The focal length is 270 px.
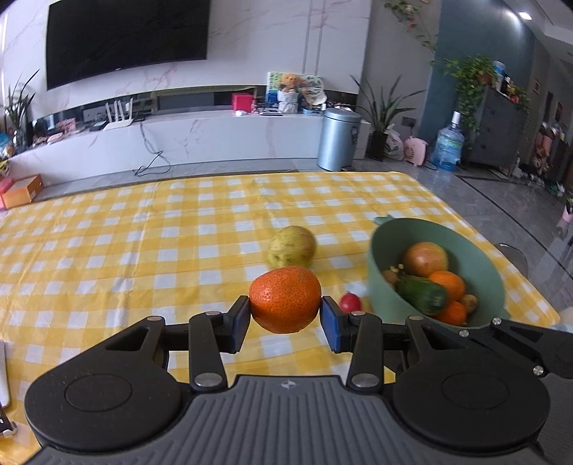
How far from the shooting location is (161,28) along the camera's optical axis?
1127mm

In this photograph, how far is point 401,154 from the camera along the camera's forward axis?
80.94 inches

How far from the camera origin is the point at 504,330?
0.121 meters

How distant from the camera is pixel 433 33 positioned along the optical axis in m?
1.588

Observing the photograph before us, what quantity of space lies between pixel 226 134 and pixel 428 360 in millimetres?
1732

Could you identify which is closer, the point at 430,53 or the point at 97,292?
the point at 97,292

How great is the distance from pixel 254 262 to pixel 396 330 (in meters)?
0.290

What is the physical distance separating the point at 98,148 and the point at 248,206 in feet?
4.964

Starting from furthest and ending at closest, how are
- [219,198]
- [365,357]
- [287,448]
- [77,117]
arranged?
[77,117]
[219,198]
[365,357]
[287,448]

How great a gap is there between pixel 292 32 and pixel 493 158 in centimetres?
255.8

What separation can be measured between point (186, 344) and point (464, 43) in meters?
3.080

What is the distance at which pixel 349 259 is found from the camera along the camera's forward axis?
0.393 metres

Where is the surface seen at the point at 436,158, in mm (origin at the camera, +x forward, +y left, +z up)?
(2193, -1425, 773)

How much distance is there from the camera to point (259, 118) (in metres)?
1.586

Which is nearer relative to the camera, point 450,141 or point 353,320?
point 353,320

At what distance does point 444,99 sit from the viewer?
204.3 centimetres

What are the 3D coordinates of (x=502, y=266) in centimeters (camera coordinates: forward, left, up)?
(40.9, -43.4, -5.5)

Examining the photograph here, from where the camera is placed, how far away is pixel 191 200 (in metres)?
0.489

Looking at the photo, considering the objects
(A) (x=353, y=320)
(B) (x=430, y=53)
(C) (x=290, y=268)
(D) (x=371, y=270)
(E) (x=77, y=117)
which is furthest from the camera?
(B) (x=430, y=53)

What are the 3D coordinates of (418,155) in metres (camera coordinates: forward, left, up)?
(2.007, -1.120, 0.717)

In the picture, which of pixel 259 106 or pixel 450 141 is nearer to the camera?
pixel 259 106

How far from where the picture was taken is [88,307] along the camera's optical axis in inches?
10.49

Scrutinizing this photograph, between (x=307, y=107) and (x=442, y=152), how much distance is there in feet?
4.460
